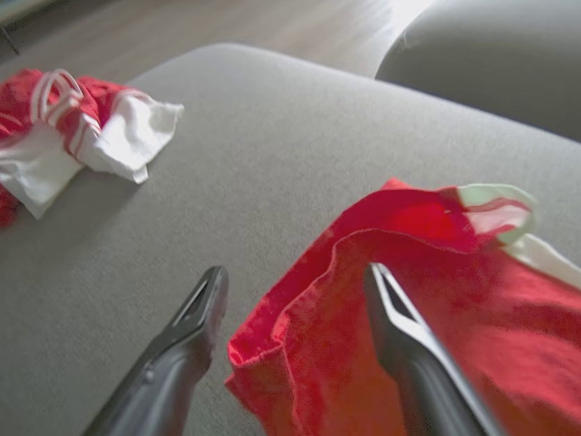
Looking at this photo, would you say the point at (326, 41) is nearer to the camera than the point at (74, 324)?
No

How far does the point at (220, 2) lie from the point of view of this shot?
About 144.8 cm

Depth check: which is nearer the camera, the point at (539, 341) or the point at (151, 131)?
The point at (539, 341)

